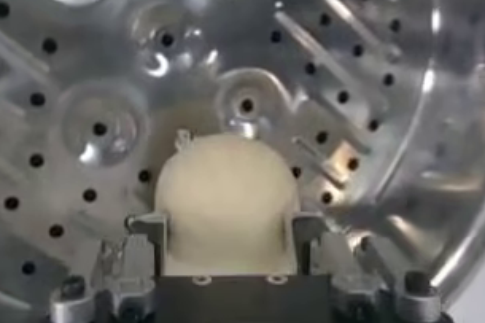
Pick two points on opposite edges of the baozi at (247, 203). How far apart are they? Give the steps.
Real size ≈ 6.4 cm
Opposite edges: (155, 203), (299, 203)
Apparent size = 299 - 155 = 144 px
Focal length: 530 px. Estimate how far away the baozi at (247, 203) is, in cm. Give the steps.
Distance = focal length * real size / apparent size = 530 * 6.4 / 144 = 23.6 cm
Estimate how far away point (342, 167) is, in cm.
25.8
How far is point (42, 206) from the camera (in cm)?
23.0
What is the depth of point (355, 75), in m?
0.252
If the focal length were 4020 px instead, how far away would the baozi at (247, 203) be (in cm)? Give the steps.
Distance = focal length * real size / apparent size = 4020 * 6.4 / 144 = 178.7 cm
